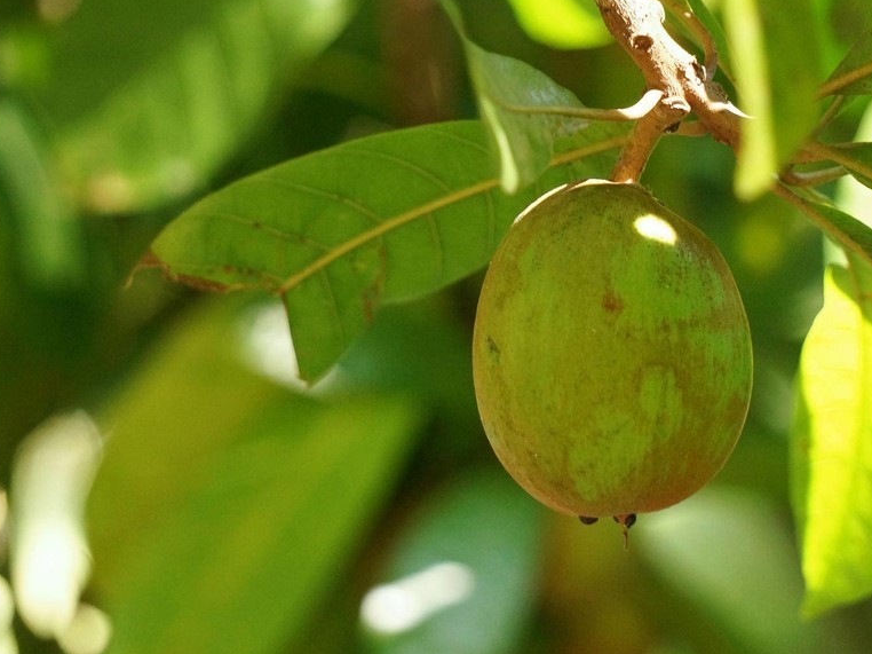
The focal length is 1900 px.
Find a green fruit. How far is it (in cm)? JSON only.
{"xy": [610, 352], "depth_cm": 43.3}
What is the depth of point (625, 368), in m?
0.433
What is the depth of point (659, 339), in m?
0.436
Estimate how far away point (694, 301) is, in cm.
44.2
